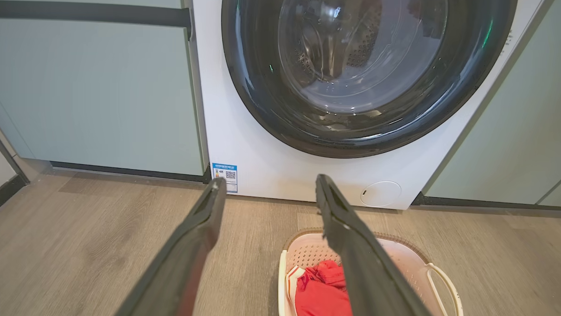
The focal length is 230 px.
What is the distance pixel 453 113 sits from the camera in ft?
1.48

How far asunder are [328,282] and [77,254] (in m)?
0.60

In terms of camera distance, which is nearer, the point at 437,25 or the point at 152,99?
the point at 437,25

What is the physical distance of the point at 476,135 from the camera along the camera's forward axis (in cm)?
55.0

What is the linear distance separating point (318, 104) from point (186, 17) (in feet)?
0.99

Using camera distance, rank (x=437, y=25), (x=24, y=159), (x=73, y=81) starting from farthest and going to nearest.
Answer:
(x=24, y=159), (x=73, y=81), (x=437, y=25)

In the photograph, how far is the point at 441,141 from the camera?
545 mm

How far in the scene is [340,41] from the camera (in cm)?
43.4

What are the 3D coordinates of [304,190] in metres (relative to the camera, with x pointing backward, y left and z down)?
(-0.666, -0.071, 0.094)

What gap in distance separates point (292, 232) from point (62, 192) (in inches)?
28.11

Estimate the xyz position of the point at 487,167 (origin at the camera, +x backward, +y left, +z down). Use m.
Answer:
(-0.617, -0.572, 0.027)

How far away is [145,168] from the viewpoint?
64.8 cm

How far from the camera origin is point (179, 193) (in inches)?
27.99

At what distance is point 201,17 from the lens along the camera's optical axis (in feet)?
1.27

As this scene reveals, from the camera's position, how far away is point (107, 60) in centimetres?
44.7

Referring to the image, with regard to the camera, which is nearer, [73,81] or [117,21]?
[117,21]

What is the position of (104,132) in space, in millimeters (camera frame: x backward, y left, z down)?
(-562, 449, -66)

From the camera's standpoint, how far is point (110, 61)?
0.45m

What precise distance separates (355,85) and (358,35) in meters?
0.10

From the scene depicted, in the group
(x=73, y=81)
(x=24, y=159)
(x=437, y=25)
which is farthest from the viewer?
(x=24, y=159)

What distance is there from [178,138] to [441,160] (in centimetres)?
68.0

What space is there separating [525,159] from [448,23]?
0.50 meters

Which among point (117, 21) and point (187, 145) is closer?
point (117, 21)
